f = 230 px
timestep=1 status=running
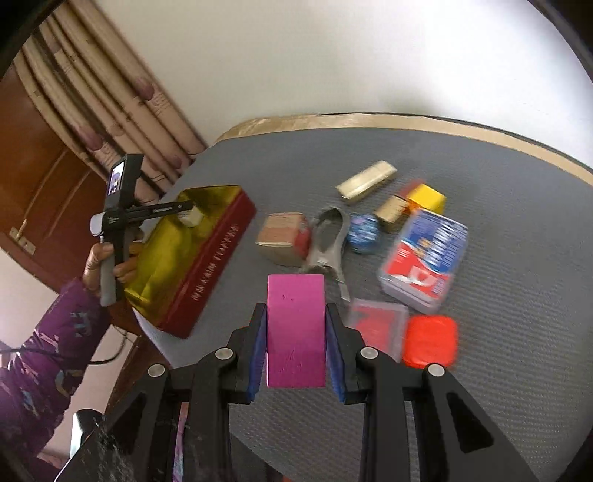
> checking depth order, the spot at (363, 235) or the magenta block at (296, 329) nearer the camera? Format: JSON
{"value": "magenta block at (296, 329)"}
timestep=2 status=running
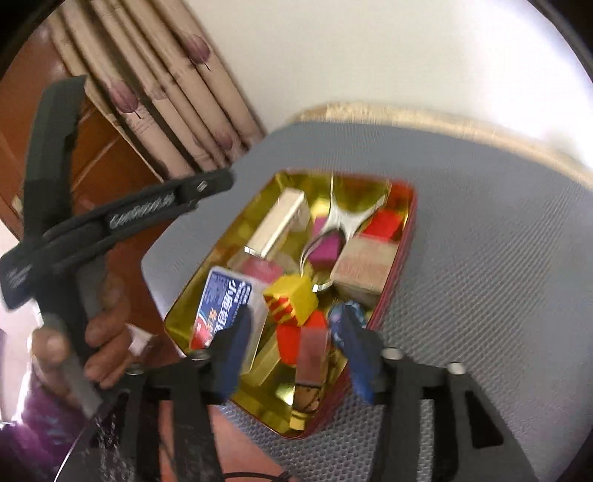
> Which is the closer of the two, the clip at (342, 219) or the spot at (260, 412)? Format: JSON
{"value": "spot at (260, 412)"}
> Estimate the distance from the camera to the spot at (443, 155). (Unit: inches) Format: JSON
{"value_in": 10.2}
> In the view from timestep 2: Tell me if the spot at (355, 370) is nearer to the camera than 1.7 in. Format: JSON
{"value": false}
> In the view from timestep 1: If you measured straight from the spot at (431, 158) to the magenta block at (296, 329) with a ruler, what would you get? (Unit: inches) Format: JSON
{"value_in": 12.4}
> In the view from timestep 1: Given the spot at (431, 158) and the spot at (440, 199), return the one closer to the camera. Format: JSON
{"value": "spot at (440, 199)"}
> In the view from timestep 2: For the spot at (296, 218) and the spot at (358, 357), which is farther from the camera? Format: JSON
{"value": "spot at (296, 218)"}
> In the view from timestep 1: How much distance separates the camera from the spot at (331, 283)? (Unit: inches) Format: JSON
{"value_in": 9.2}
